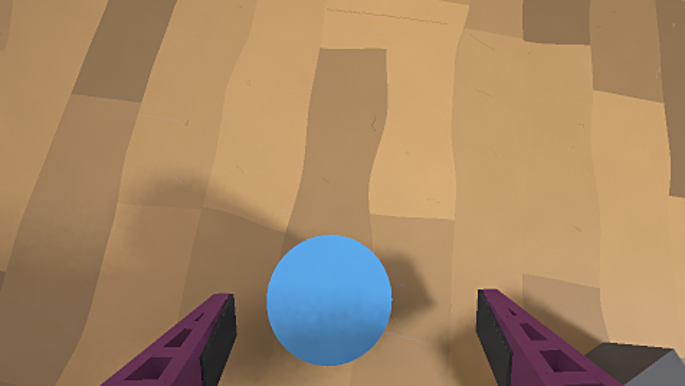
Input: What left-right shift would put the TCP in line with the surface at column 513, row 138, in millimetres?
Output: It comes to 59 millimetres right.
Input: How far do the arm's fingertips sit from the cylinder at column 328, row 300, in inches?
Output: 1.2 inches away.
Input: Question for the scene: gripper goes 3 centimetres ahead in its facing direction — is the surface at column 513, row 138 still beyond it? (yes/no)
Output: Yes.
